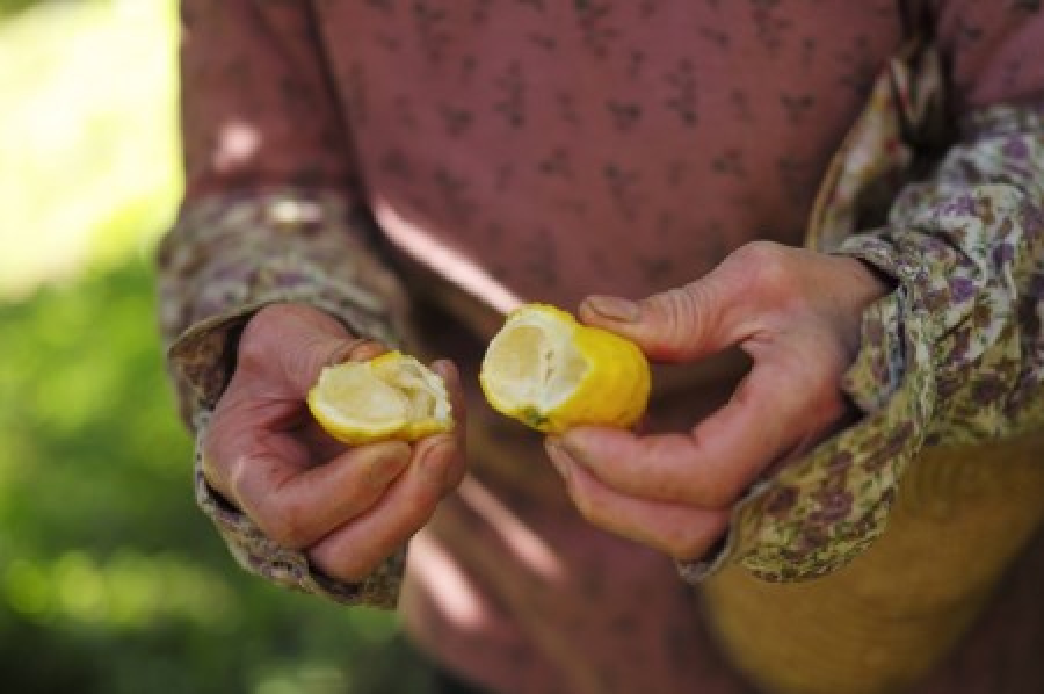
What's the depth of the halved citrus fruit at pixel 562,372 in this frame? (in millimetres) 764 millimeters.
From where the camera stands, is the shirt sleeve cuff at pixel 293,560 or the spot at 207,279 closer? The shirt sleeve cuff at pixel 293,560.
Give the depth of the spot at 657,242 relative to the camera. (in millimetres) 927 millimeters.
Could you estimate how far the spot at 228,449 is from the camera? (in millimetres) 816 millimeters.
Taking depth into account, what's the distance between the halved citrus fruit at pixel 562,372 and the spot at 228,449? (in millimetres) 131 millimeters.
distance from camera to the spot at 875,423? (in millimetres) 729 millimeters.
